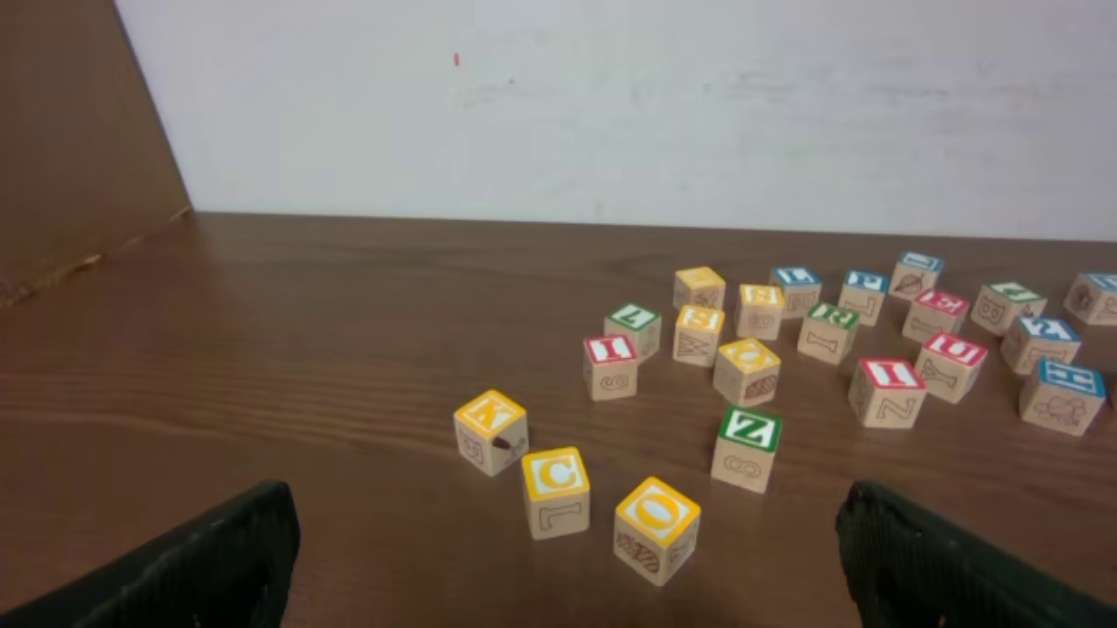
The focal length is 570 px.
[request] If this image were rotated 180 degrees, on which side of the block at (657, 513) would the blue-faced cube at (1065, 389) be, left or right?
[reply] Left.
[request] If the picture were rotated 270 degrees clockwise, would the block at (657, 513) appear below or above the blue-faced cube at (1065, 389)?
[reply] Below.
